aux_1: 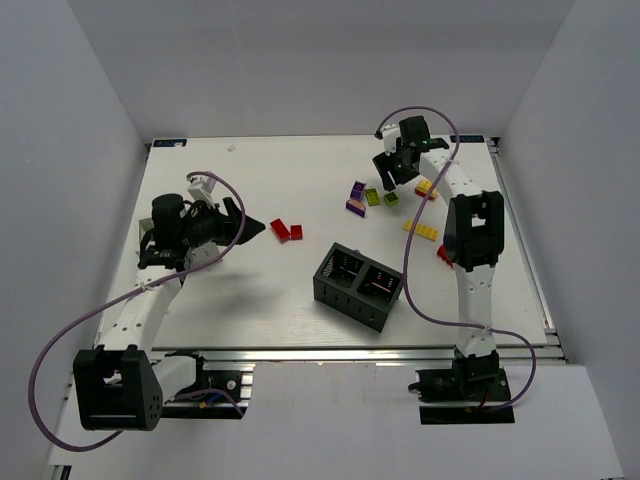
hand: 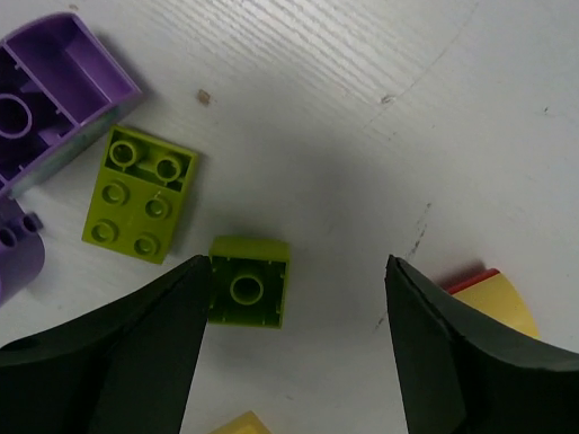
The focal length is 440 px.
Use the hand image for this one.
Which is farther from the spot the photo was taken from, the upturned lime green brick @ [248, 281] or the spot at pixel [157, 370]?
the upturned lime green brick @ [248, 281]
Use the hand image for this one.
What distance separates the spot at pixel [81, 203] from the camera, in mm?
approx. 189mm
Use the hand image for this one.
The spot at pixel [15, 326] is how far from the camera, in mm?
approx. 206mm
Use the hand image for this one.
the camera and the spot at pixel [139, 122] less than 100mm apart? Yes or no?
no
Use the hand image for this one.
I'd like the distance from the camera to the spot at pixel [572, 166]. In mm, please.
approx. 188mm
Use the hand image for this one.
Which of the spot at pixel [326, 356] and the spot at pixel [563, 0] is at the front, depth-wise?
the spot at pixel [563, 0]
